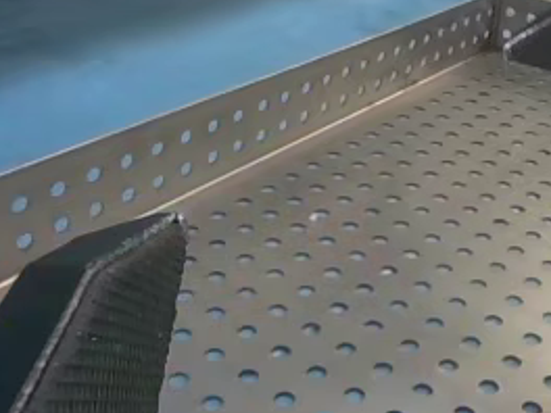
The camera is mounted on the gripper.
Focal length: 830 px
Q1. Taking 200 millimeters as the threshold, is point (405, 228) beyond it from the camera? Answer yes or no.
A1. yes

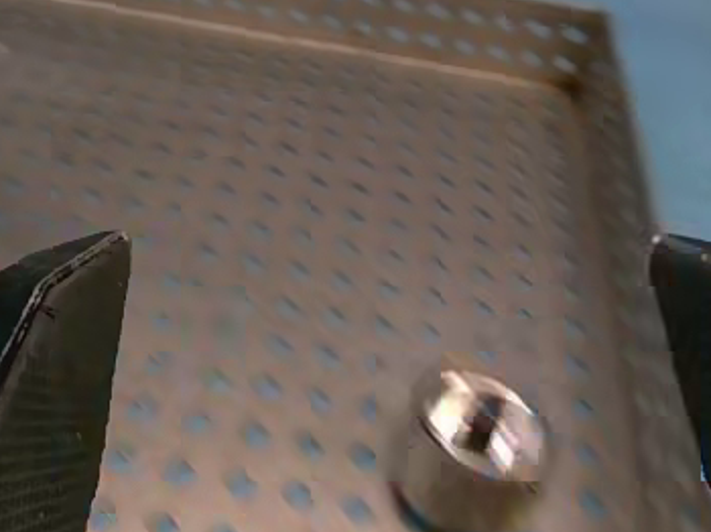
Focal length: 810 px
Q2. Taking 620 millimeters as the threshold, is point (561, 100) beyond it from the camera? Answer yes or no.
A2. no

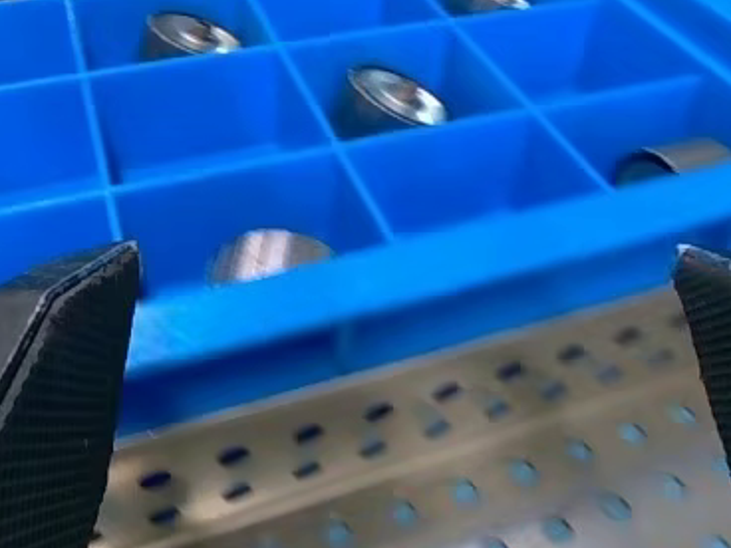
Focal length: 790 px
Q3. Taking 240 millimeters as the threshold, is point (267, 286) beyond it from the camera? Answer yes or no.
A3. no

